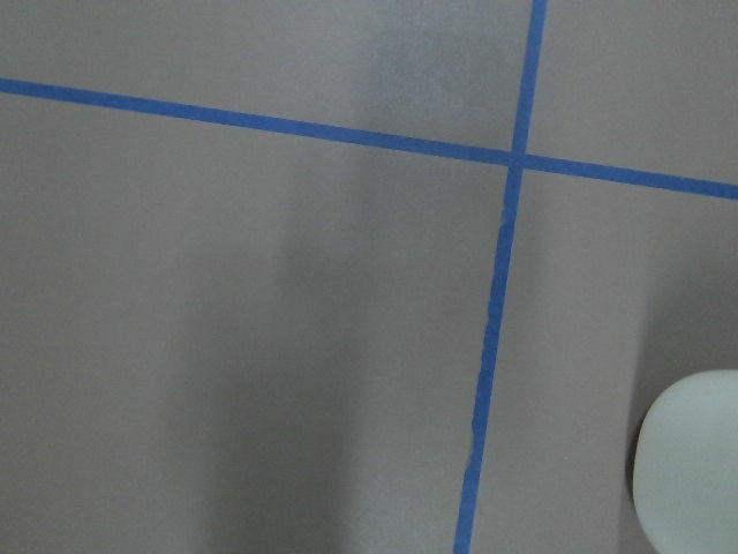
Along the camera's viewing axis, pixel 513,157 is 0.363 m out.
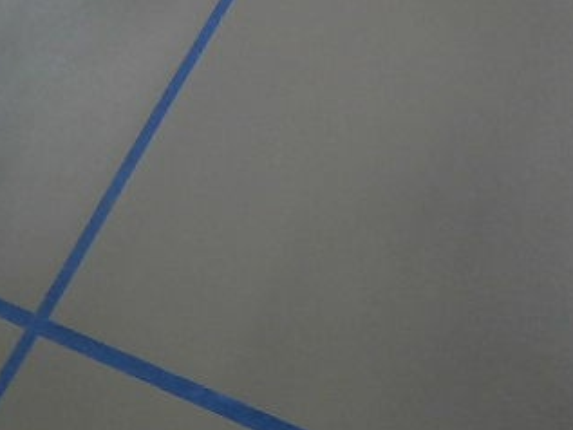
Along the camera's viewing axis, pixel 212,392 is 0.428 m out.
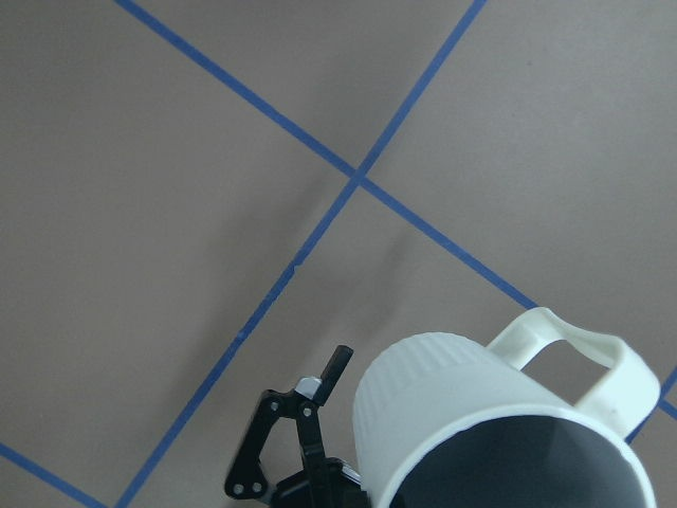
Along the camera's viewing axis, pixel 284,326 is 0.469 m out.
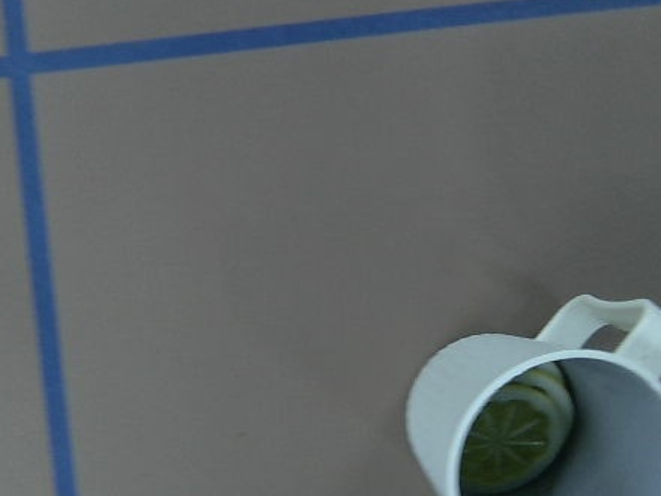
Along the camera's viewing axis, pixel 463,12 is 0.334 m out.
